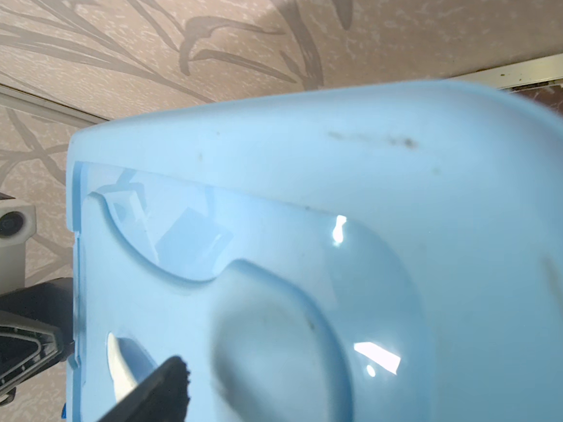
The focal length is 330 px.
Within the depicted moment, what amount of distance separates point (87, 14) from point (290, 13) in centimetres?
24.7

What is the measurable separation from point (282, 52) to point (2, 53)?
47.8cm

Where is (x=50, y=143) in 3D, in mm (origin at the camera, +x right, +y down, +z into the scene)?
(-498, -146, 814)

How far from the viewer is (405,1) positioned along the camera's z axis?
238mm

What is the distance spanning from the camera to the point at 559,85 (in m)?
0.21

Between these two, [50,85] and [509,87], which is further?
[50,85]

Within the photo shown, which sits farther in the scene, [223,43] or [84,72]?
[84,72]

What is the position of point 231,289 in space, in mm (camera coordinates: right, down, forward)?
(-14, 23, 108)

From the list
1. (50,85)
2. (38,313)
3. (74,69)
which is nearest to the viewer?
(38,313)

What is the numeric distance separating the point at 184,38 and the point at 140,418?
1.290 feet

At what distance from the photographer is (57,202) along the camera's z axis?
0.83 m

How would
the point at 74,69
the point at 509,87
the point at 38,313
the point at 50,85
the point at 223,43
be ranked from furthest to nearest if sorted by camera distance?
the point at 50,85, the point at 74,69, the point at 223,43, the point at 38,313, the point at 509,87

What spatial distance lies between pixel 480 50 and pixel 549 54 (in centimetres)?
5.7

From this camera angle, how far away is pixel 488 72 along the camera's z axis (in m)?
0.28

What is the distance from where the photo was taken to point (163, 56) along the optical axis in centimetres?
45.4

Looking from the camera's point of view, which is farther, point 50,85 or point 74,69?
point 50,85

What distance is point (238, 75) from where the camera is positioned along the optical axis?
1.466 ft

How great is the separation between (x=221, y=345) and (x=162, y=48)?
1.354 feet

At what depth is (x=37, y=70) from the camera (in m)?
0.62

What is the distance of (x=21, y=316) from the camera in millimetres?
312

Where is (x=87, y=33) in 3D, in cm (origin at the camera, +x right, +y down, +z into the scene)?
(-23.5, -20.8, 43.7)

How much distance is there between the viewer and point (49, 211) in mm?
825

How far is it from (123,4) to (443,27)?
12.59 inches
